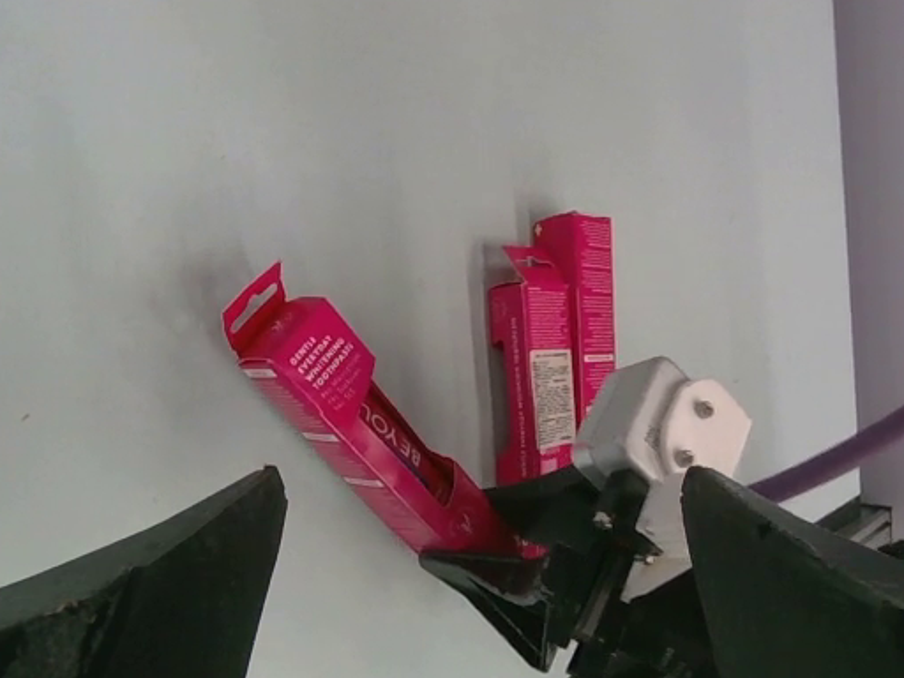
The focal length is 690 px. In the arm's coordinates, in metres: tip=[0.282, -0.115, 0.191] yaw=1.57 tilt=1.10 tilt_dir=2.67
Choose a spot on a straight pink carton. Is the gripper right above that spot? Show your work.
Straight pink carton: at (574, 239)
Where the gripper would land: (192, 458)
Error right in the image ≈ 0.201 m
Error up in the image ≈ 0.120 m
Image right, in the arm's axes = (cos(yaw), sin(yaw)) = (cos(1.57), sin(1.57)) = (0.001, 1.000)
Image up, in the arm's axes = (-sin(yaw), cos(yaw)) = (-1.000, 0.001)
Move = error right · image right + error up · image up = 0.201 · (0.001, 1.000) + 0.120 · (-1.000, 0.001) = (-0.120, 0.201) m
Goal = tip + move = (0.282, -0.115) + (-0.120, 0.201) = (0.162, 0.086) m
Distance to move = √((-0.120)² + 0.201²) = 0.234 m
Lined up (within 0.02 m)? 0.234 ≥ 0.02, so no
